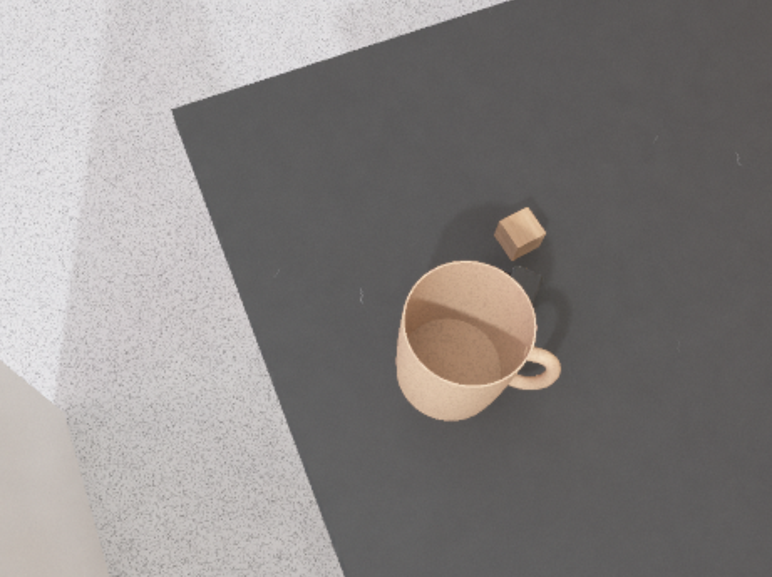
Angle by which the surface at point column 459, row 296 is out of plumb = 2°
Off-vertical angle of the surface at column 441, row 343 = 90°
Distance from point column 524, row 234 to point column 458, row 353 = 11.0cm
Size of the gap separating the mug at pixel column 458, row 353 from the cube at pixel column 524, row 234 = 6.5cm
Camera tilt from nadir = 21°
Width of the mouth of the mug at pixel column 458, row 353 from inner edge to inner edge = 8.6cm
